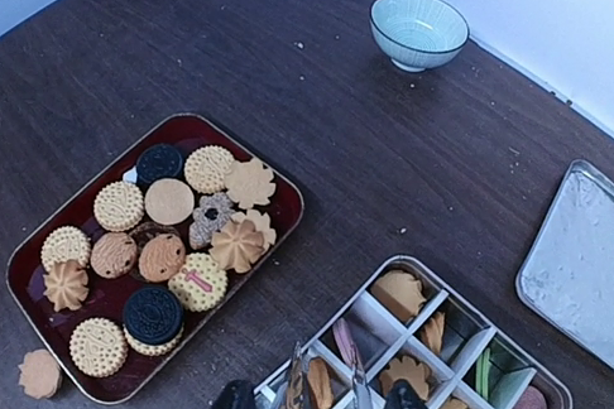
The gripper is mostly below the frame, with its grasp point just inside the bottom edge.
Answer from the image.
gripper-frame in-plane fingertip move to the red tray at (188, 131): 12.1 centimeters to the left, 4.0 centimeters down
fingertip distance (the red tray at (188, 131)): 34.3 centimeters
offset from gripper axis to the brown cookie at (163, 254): 12.1 centimeters to the left, 10.5 centimeters down
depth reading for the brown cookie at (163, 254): 32.4 centimeters
